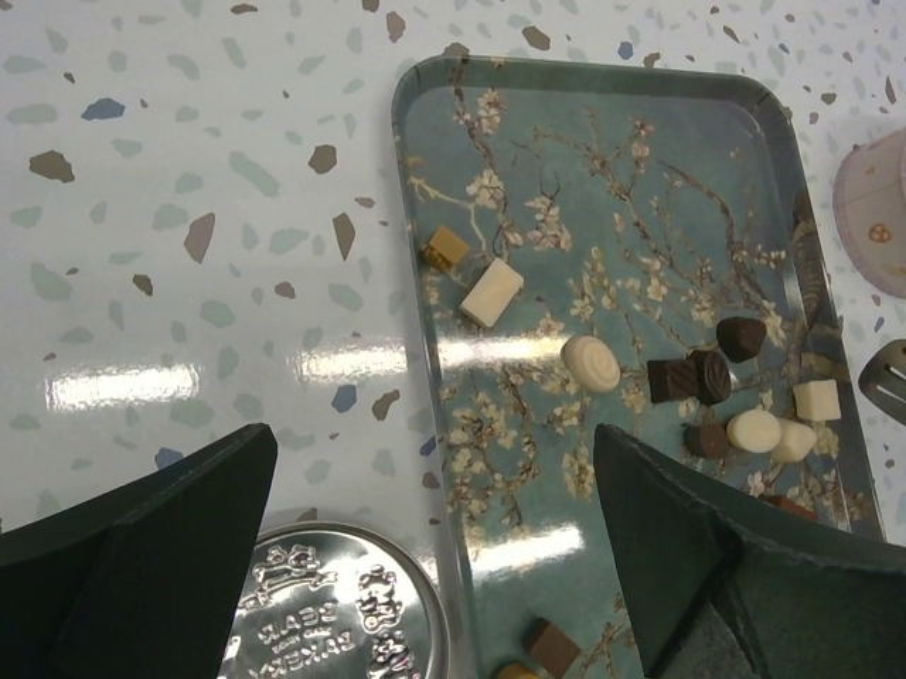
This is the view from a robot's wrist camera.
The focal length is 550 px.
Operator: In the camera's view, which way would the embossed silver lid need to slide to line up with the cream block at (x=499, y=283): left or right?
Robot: Right
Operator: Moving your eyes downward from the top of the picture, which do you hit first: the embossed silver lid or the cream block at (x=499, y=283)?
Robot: The cream block
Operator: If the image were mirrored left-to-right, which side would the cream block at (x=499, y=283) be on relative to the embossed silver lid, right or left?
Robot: Left
